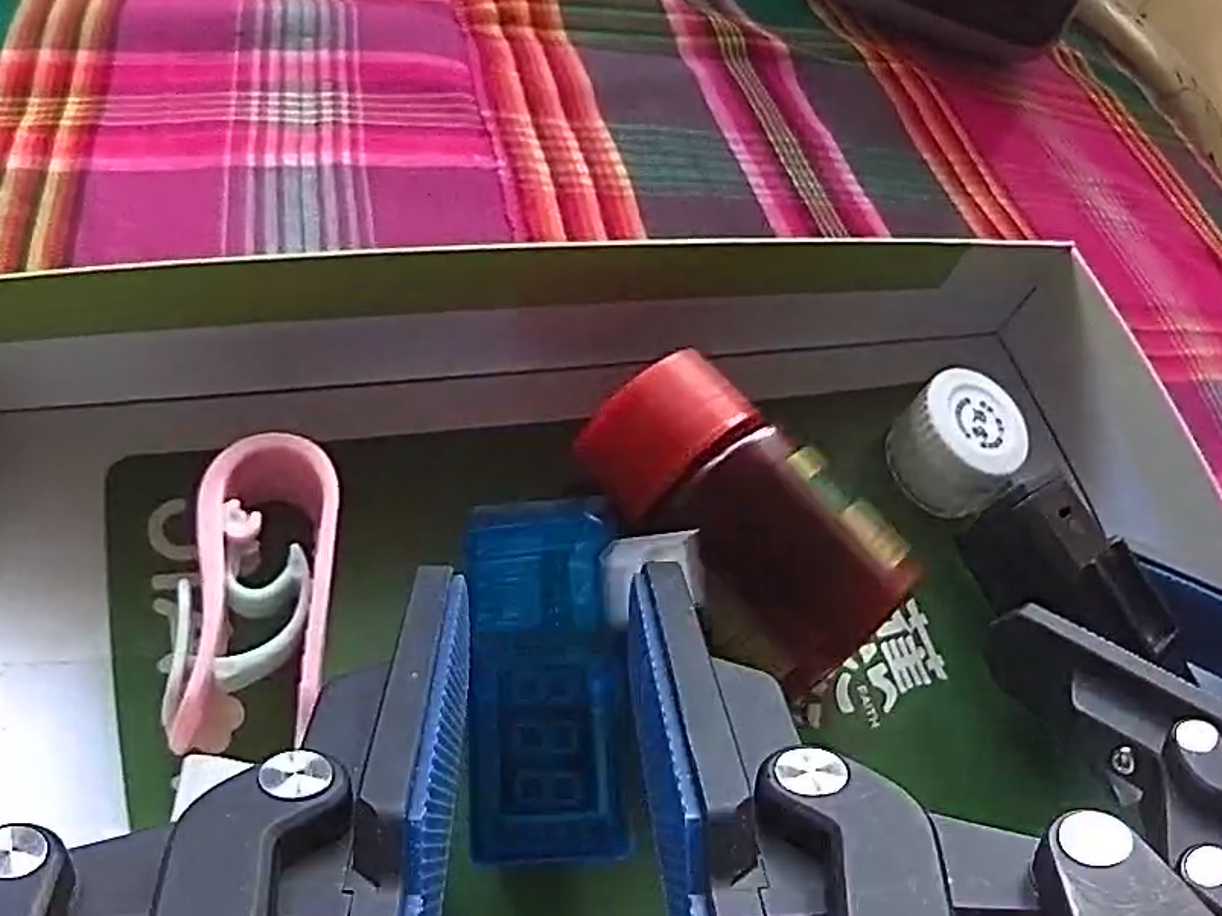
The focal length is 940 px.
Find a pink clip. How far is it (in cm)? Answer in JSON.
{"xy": [270, 582], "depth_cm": 13.4}
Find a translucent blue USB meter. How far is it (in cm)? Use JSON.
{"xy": [536, 688], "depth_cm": 12.2}
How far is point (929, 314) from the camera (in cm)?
20.3
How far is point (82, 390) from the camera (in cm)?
14.9
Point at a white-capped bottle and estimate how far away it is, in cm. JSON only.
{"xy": [962, 437], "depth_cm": 17.3}
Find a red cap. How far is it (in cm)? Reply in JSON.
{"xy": [670, 428], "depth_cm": 14.8}
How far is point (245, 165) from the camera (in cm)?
20.3
